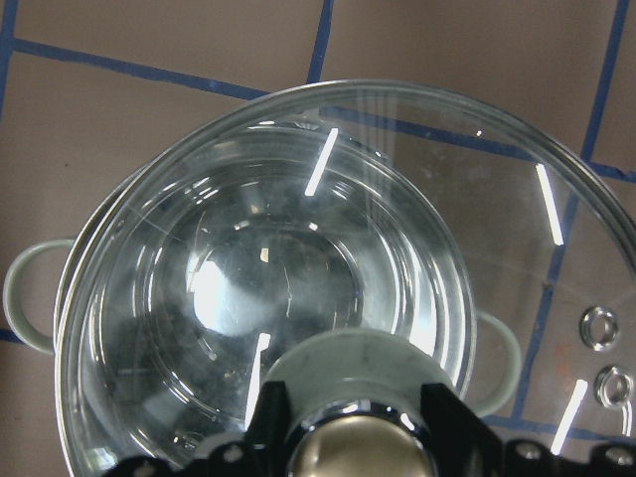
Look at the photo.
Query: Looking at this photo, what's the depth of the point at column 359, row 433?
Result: It's 12.8 centimeters away.
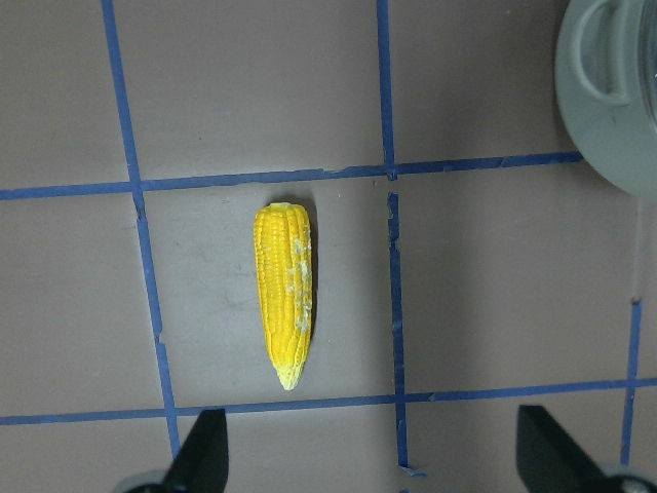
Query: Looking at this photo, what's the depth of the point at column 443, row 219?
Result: It's 45.3 centimeters away.
